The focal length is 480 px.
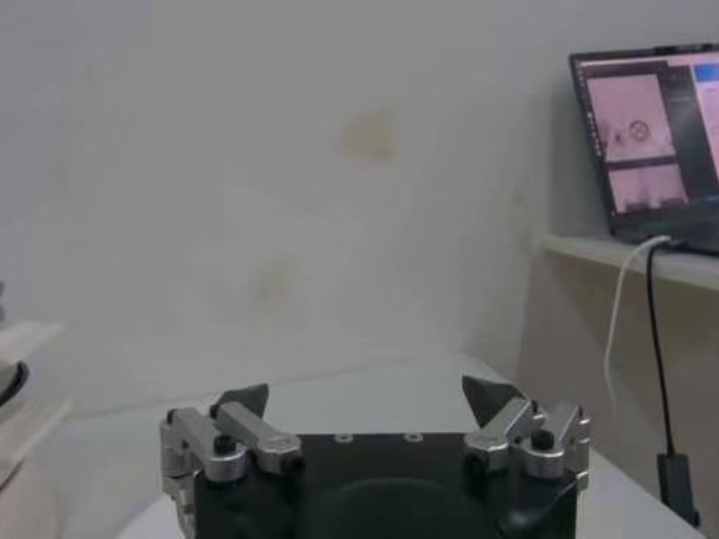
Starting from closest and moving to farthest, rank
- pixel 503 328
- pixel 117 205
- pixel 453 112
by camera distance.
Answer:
pixel 117 205 < pixel 453 112 < pixel 503 328

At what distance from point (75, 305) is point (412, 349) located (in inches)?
17.99

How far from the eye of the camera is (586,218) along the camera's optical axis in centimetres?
74.0

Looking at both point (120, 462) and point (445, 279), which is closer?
point (120, 462)

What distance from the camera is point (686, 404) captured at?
0.81 metres

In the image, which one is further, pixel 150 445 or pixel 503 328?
pixel 503 328

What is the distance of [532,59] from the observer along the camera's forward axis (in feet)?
2.25

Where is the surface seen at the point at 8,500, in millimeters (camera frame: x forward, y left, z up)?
(322, 245, -160)

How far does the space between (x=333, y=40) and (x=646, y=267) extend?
0.46m

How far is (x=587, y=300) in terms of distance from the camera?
758 mm

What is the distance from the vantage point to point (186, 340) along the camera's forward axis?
634mm

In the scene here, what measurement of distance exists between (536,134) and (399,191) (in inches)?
8.69

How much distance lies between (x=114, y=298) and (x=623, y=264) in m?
0.61

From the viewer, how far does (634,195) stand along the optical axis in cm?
64.8

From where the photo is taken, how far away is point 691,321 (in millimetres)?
779

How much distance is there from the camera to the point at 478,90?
67.3cm

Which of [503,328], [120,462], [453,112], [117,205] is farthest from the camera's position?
[503,328]

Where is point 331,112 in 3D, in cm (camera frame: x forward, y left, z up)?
(63.2, 3.7, 20.5)

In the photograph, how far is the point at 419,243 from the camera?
0.69 meters

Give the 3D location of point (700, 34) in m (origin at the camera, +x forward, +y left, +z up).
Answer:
(0.743, -0.513, 0.353)

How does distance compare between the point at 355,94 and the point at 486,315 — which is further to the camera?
the point at 486,315

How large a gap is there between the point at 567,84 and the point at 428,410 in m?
0.50

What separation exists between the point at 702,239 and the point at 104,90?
69.8cm
